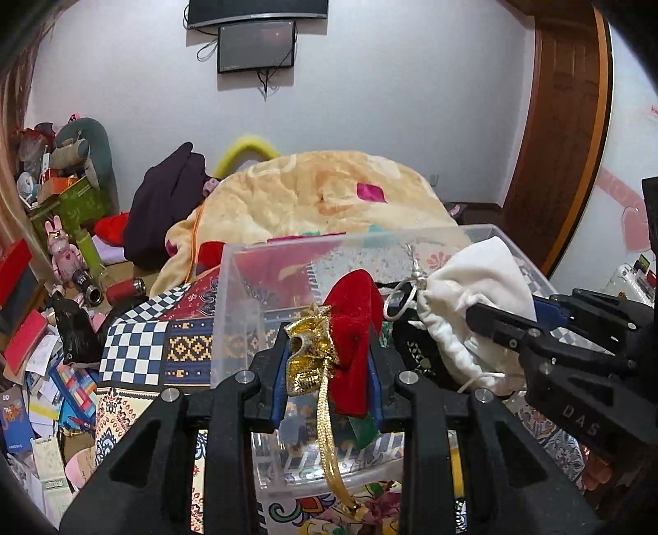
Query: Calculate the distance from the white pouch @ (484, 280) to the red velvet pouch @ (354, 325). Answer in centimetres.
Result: About 9.4 centimetres.
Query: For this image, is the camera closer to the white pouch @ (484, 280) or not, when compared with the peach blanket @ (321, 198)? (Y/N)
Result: Y.
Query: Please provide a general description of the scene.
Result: The photo shows a cluttered room with a pale wall, a brown wooden door and dark screens mounted on the wall. In the foreground, black gripper arms are positioned around a clear plastic container and fabric pouches. Behind and beside them are a patterned cloth, a peach-coloured blanket, and piles of papers, toys and other belongings.
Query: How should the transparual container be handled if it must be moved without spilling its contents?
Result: Keep it level and supported underneath.
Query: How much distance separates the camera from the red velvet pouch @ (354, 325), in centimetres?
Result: About 10.0 centimetres.
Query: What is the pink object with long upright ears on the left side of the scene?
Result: It is a toy rabbit figure.
